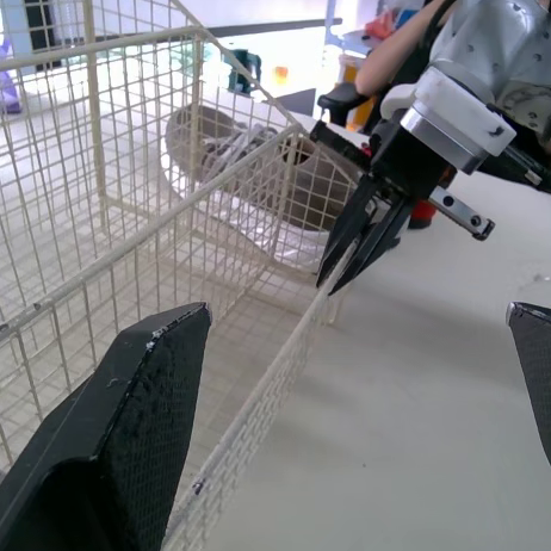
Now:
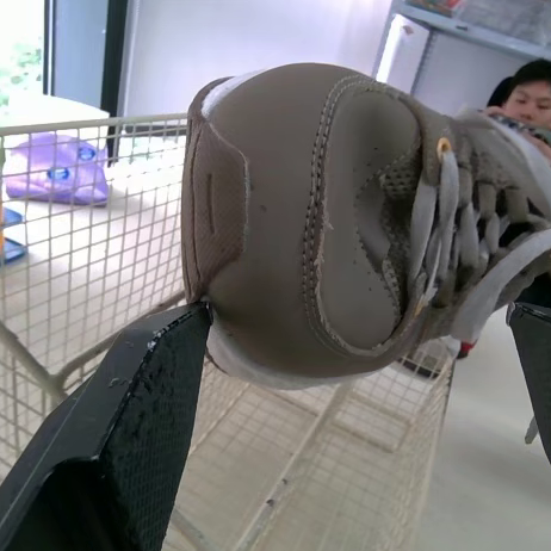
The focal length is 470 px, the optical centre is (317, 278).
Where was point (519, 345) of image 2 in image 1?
on the gripper
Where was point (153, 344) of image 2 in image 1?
on the gripper
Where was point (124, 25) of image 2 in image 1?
out of view
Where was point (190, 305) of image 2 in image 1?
on the gripper
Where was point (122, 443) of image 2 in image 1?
on the gripper
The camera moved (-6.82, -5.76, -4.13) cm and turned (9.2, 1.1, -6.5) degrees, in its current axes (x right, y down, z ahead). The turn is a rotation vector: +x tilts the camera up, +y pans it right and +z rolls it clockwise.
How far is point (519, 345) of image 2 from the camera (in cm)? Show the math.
In image 1: it moves with the camera, so can't triangulate
Depth by eye ≈ 9.9 cm
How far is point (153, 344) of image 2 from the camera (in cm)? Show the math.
In image 1: it moves with the camera, so can't triangulate
Depth by eye ≈ 7.2 cm
